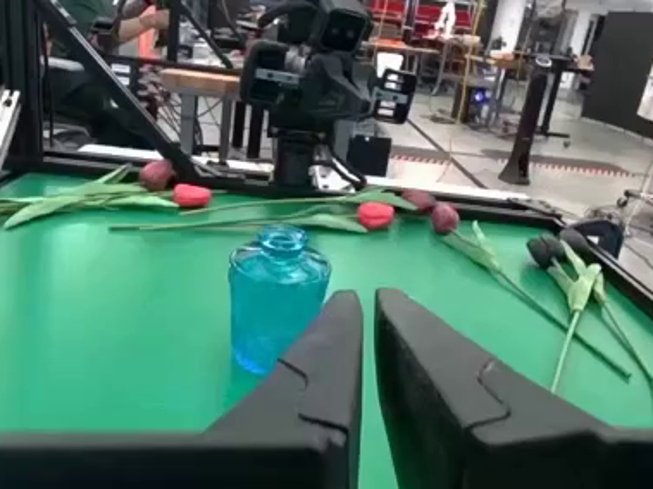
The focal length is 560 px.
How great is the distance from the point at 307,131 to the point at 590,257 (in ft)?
1.265

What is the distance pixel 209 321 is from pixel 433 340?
1.265 ft

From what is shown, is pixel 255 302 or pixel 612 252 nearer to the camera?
pixel 255 302

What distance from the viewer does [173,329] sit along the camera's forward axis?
43.2cm

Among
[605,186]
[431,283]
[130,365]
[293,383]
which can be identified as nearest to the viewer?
[293,383]

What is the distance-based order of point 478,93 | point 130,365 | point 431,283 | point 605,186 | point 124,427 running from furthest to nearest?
point 478,93 > point 605,186 > point 431,283 > point 130,365 > point 124,427

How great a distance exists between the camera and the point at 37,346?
387 mm

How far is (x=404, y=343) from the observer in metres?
0.084

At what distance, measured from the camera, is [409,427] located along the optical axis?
0.272ft

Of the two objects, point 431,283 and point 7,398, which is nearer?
point 7,398

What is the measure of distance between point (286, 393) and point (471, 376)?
0.024m

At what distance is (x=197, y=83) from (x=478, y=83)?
4001 mm

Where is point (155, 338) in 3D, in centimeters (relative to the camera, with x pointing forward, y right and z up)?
(41.9, -13.0, -7.1)

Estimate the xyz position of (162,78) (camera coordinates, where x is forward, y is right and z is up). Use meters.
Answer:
(2.059, -0.622, 0.631)

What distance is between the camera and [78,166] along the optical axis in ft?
2.478

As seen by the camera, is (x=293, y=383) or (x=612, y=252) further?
(x=612, y=252)

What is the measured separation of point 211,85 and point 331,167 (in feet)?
4.705

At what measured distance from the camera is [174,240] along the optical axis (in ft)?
1.938

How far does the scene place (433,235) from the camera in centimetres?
71.7

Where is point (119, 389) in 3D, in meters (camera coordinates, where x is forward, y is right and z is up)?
(0.358, -0.134, -0.094)

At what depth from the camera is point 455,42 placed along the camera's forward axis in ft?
16.705

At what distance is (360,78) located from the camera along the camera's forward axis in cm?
55.4

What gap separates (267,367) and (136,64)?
203.6 centimetres
